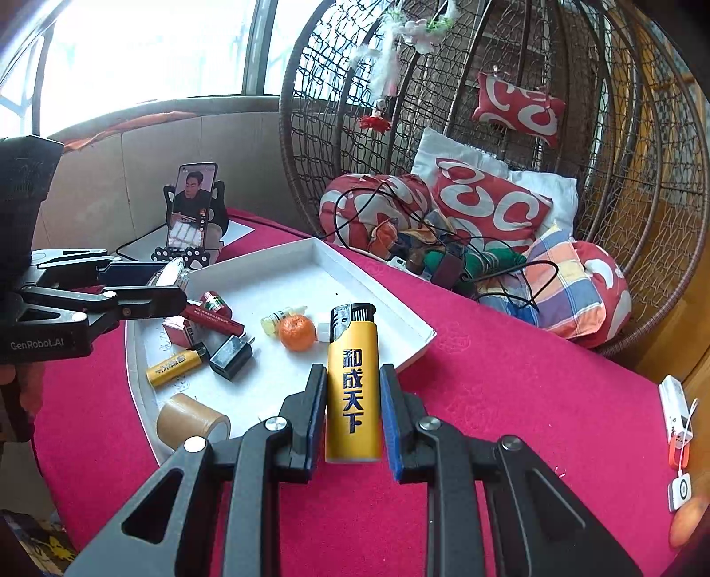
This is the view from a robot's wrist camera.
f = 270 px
Operator: How far into the scene is the magenta cloth at (510, 399), counting from the camera?
Robot: 27.0 centimetres
Operator: depth of the spot at (186, 329)
Robot: 26.0 centimetres
Operator: So is the spot at (358, 168) further from the camera than 50 centimetres, would you say?
Robot: Yes
Operator: what is the distance from camera to the spot at (205, 274) minus the distance to the spot at (387, 509)
Robot: 15.7 centimetres
Operator: The spot at (545, 360): less than 50 centimetres from camera?
Robot: Yes
Operator: How much distance separates the camera from the spot at (234, 100)?
Robot: 50.5 centimetres
Operator: Where along the depth axis is the spot at (197, 445), counting from the camera?
Robot: 6.4 centimetres
